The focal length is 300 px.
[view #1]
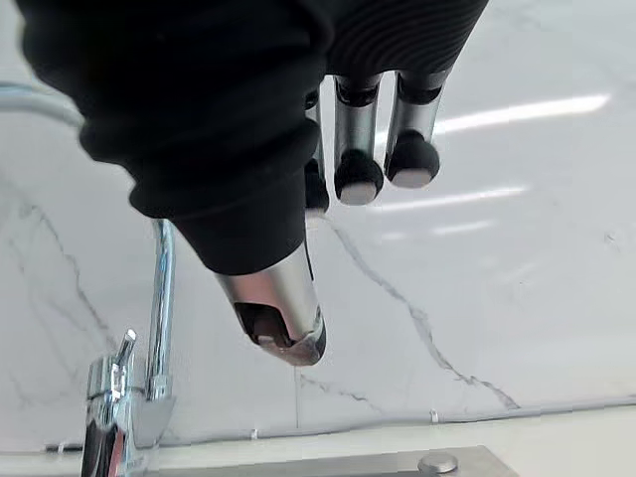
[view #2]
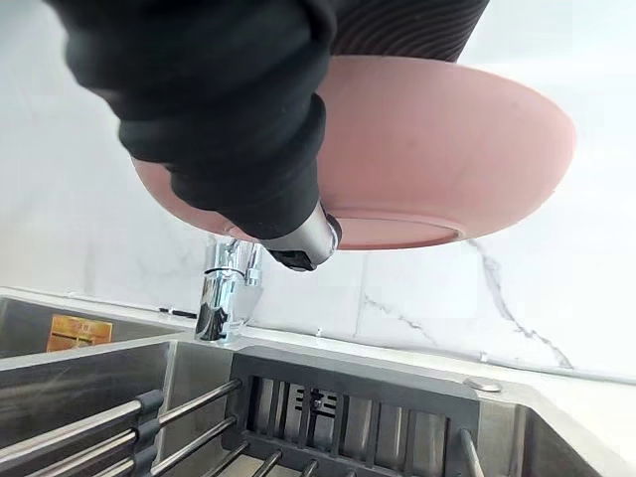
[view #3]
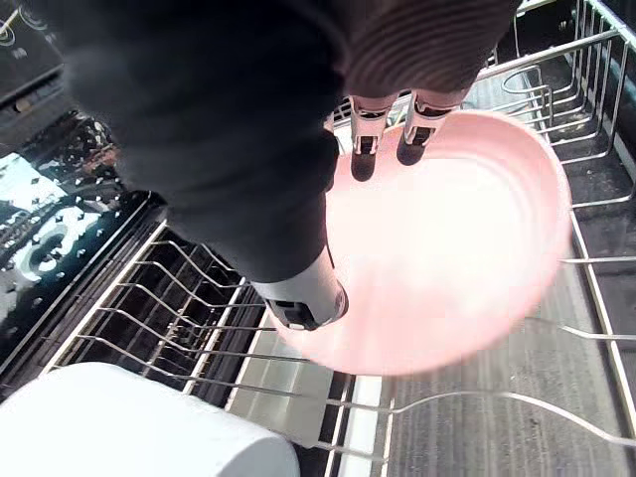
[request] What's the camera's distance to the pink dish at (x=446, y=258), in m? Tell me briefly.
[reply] Roughly 0.169 m.
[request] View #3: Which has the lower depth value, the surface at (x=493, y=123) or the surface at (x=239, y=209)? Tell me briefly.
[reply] I'd say the surface at (x=239, y=209).
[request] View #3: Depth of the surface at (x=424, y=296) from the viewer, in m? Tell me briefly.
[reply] I'd estimate 0.160 m.
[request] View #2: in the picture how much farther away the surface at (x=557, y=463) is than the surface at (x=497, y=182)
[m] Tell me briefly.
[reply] Around 0.051 m deeper.
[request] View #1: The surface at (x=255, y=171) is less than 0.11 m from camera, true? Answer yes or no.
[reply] yes
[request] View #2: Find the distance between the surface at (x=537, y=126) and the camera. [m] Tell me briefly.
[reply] Roughly 0.071 m from the viewpoint.
